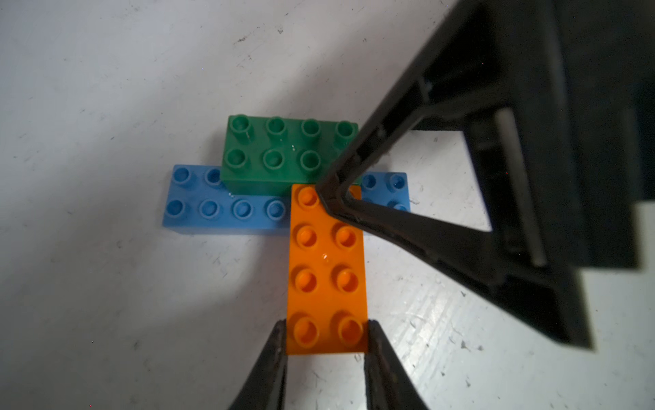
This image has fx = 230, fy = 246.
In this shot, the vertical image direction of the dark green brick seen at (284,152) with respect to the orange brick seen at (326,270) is up.
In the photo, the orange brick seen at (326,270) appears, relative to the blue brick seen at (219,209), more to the right.
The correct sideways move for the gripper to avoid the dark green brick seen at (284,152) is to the right.
